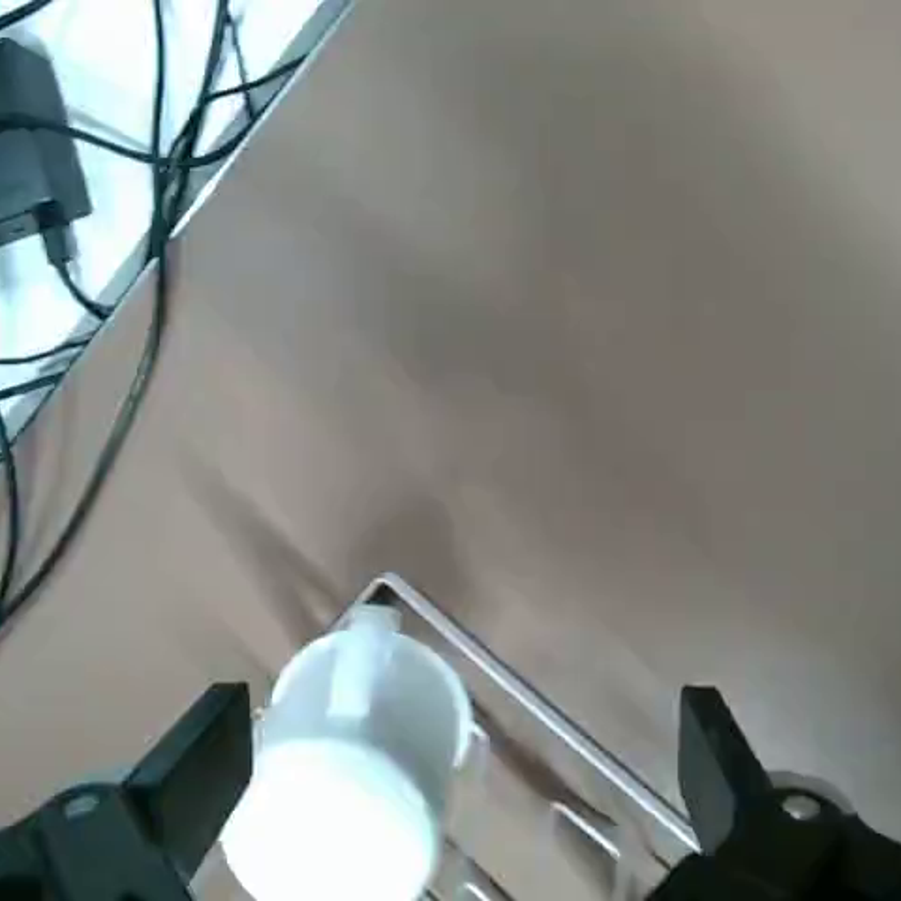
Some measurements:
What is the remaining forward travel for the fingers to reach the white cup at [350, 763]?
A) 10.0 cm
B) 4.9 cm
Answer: B
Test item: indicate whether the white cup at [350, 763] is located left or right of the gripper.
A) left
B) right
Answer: A
